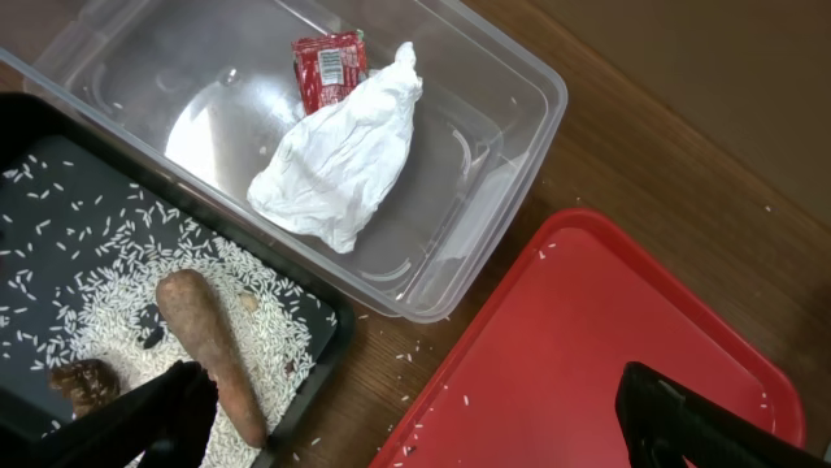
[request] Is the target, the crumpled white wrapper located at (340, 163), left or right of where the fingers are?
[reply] left
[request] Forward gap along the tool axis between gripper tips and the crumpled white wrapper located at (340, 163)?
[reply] 22.1 centimetres
